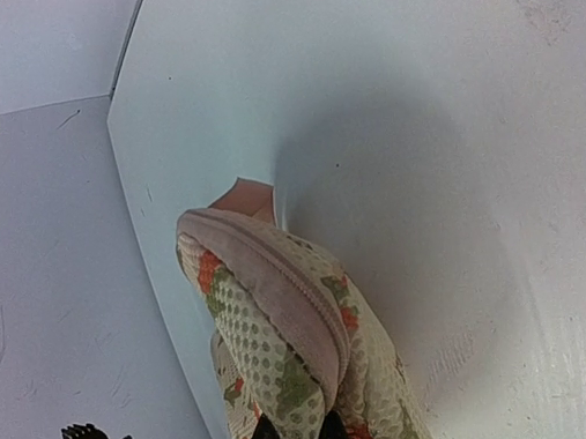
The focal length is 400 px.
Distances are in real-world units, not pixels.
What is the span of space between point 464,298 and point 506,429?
0.223ft

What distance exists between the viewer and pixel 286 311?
0.083 metres

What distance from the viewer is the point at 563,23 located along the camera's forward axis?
9.6 centimetres

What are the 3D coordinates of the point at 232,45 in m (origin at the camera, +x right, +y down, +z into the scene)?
(-0.041, -0.119, 0.253)

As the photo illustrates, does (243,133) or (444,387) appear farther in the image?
(243,133)

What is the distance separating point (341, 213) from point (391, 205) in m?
0.035

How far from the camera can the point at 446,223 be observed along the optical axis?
156mm

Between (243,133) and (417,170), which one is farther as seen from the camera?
(243,133)

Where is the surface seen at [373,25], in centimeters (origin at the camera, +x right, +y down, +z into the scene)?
(3.5, -8.5, 15.8)

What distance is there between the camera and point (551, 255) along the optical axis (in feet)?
0.393

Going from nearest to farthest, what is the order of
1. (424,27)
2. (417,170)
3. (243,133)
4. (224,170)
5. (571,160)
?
1. (571,160)
2. (424,27)
3. (417,170)
4. (243,133)
5. (224,170)

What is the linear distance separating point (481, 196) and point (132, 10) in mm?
515

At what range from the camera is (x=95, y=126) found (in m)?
0.640

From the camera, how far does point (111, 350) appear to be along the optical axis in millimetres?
567

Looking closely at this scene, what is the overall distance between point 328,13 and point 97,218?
22.05 inches

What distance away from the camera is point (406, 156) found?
16.4 centimetres

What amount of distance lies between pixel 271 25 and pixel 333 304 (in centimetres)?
18.4

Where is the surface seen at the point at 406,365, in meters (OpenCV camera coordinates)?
(0.059, 0.076, 0.192)

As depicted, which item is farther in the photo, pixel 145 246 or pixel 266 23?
pixel 145 246

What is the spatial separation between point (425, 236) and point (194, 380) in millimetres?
517

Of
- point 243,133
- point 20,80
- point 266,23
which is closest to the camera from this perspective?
point 266,23

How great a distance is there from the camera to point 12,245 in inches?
20.49

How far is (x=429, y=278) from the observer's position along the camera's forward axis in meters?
0.169
